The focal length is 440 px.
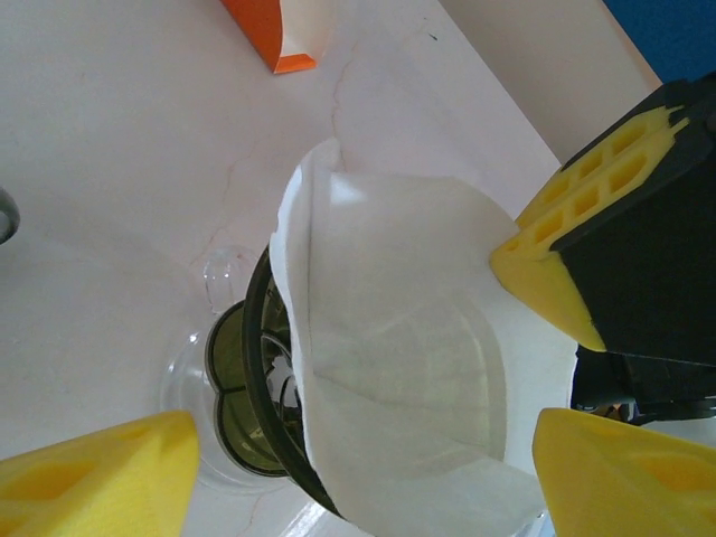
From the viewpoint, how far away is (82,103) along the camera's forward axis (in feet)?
0.95

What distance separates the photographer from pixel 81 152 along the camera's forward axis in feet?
0.91

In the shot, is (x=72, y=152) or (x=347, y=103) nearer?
(x=72, y=152)

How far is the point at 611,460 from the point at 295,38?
0.39 meters

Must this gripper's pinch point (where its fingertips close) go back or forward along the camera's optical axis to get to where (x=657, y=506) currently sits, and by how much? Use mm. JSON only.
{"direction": "back", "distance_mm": 36}

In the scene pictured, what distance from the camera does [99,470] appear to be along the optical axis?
0.07 metres

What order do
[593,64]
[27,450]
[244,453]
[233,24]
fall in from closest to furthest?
[244,453], [27,450], [233,24], [593,64]

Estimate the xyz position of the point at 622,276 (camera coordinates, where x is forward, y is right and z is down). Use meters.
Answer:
(0.104, 0.063, 0.002)

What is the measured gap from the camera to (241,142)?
0.34 meters

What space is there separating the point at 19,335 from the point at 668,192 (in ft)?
0.93

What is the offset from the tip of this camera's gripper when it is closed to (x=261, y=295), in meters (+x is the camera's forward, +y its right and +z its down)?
(0.028, -0.029, -0.027)

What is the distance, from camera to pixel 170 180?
0.30 meters

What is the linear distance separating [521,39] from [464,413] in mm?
601

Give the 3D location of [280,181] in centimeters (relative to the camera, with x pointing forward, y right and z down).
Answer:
(34.6, -6.2, -6.8)

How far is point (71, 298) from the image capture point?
24.6cm

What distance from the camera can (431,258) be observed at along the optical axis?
13.9cm

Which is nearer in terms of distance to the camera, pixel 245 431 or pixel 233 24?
pixel 245 431

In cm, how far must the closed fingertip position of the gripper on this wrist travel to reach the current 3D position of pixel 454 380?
5.8

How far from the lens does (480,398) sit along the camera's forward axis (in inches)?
5.61

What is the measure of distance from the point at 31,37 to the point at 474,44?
540 millimetres

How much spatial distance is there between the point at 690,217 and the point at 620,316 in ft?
0.10

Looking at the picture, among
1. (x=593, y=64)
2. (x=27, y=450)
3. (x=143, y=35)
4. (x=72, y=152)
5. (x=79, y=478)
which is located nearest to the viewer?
(x=79, y=478)

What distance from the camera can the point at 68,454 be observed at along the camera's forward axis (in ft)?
0.24

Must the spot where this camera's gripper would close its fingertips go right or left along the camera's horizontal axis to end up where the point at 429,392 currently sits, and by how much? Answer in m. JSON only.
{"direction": "right", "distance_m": 0.021}

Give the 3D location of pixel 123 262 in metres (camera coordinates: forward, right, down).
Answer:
(0.267, -0.144, -0.003)

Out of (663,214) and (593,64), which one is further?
(593,64)

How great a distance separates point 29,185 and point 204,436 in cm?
18.0
